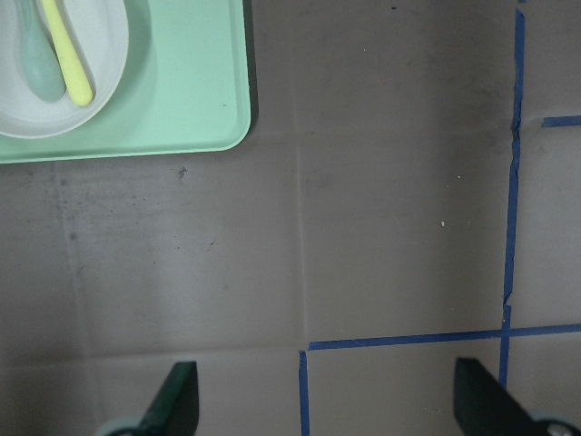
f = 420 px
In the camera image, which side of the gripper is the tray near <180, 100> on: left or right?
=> left
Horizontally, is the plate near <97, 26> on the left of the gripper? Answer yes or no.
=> yes
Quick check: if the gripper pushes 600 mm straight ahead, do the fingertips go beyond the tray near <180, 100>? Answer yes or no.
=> yes
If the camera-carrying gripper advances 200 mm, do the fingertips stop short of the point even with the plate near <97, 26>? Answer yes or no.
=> yes
